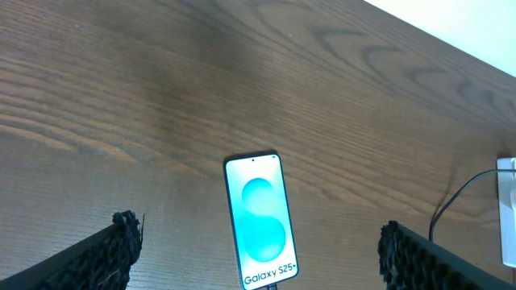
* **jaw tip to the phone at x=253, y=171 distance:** 23.1 cm
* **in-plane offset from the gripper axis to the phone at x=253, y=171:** 0.8 cm to the left / 10.1 cm down
